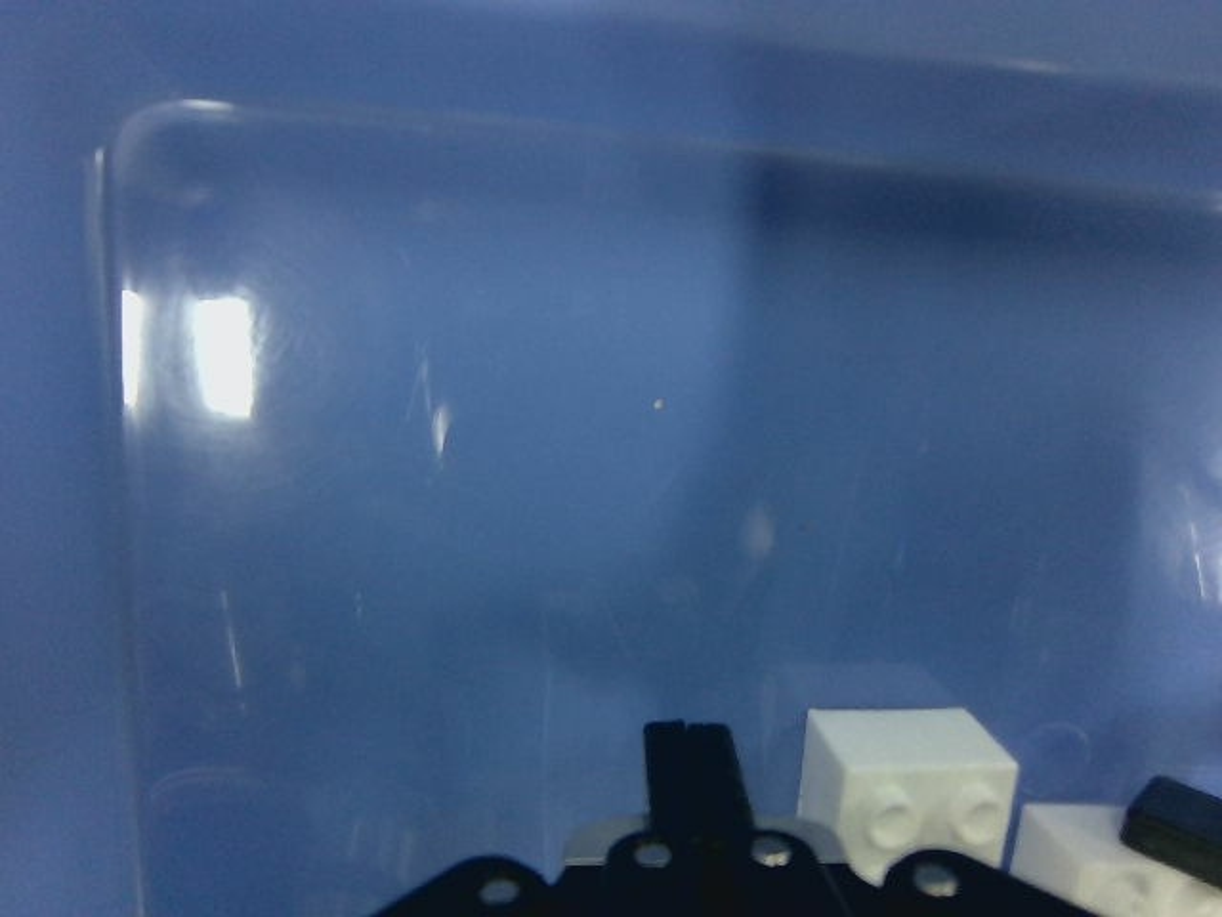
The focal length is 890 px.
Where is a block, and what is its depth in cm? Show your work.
Location: (902, 782)
Edge pixels: (800, 796), (1012, 796)
Size in the image = 1012 - 800 = 212 px
Physical size ≈ 3.7 cm
Distance = focal length · physical size / size in the image = 890 · 3.7 / 212 = 15.5 cm
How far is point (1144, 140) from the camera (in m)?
0.138
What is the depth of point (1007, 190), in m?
0.149
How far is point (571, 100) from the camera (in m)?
0.130
